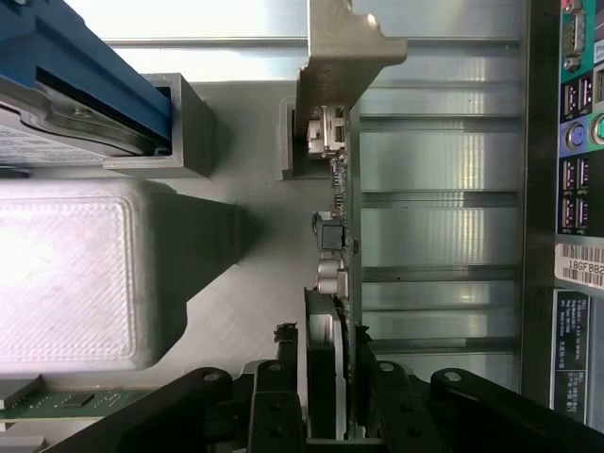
Looking through the camera, the metal bracket at column 345, row 47 is about 70 mm away.
In this image, the depth of the surface at column 176, row 98 is roughly 150 mm.
Out of the surface at column 235, row 294 and the surface at column 101, row 56, the one further from the camera is the surface at column 235, row 294.
The camera depth at the surface at column 78, row 83 is 89 mm.
The surface at column 235, row 294 and the metal bracket at column 345, row 47 are 148 mm apart.
